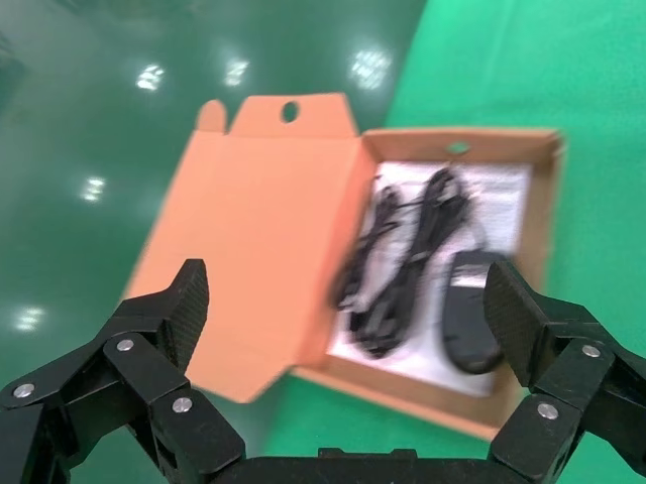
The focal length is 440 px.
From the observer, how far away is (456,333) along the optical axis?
35.9 cm

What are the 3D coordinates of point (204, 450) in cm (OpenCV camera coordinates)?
(-2.1, 3.6, 7.5)

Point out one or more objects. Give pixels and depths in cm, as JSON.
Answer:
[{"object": "box", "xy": [550, 202], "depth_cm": 36.6}]

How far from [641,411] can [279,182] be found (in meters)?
0.456

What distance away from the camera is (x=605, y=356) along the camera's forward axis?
101mm

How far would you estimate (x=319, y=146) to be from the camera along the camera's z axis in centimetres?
50.7

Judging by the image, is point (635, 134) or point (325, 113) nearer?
point (635, 134)

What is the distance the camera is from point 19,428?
0.081 m

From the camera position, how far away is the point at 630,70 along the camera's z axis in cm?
37.3

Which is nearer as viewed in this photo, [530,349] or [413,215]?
[530,349]

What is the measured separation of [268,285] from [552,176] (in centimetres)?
29.4

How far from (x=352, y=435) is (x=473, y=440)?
0.346ft

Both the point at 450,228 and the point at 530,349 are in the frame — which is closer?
the point at 530,349

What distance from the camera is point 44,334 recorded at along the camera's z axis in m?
0.666

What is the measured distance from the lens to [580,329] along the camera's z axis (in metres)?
0.114

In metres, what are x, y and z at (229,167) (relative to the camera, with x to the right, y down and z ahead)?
(-0.121, -0.096, 0.571)

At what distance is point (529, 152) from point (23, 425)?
39.9 cm

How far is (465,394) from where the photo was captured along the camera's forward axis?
34.8 cm
